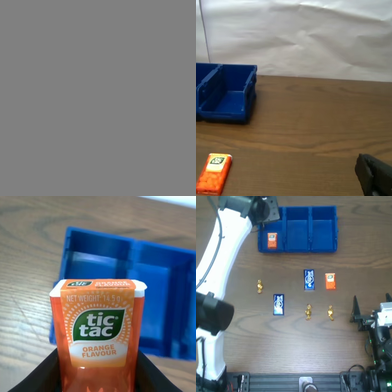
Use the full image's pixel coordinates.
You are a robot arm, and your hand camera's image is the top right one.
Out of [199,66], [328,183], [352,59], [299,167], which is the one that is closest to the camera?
[328,183]

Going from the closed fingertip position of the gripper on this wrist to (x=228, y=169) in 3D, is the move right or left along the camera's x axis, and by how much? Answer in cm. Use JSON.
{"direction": "left", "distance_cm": 9.3}

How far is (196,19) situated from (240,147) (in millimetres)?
435

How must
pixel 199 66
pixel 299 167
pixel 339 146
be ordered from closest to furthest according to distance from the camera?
pixel 299 167 → pixel 339 146 → pixel 199 66

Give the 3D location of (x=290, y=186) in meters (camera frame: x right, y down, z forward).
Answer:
(-0.006, 0.133, 0.264)

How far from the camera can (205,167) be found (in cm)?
26.0

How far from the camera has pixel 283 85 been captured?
0.561m

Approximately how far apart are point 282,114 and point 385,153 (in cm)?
22.1

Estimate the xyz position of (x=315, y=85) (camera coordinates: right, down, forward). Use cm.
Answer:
(6.5, -4.0, 57.5)

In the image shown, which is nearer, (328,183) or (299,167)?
(328,183)

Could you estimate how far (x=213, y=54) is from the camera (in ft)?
1.882

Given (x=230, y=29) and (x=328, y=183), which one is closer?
(x=328, y=183)

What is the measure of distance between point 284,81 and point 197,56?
0.311 m

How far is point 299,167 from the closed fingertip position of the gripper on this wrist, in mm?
217

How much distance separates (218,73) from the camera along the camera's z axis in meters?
0.427

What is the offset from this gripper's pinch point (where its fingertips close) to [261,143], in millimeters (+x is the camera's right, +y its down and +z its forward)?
(-52, 56, 237)

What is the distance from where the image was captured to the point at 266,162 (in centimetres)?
29.8

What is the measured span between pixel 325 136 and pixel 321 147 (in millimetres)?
34

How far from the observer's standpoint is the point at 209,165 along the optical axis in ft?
0.867

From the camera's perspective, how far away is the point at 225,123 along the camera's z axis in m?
0.375

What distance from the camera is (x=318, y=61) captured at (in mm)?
592

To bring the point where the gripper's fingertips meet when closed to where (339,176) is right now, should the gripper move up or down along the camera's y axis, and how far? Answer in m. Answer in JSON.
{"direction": "down", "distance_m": 0.093}

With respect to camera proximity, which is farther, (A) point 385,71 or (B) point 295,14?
(A) point 385,71

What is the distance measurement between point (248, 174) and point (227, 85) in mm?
285

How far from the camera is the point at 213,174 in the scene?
251 millimetres

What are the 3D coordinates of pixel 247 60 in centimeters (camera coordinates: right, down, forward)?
(-15.6, -12.5, 58.5)

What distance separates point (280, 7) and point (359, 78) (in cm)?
34.0
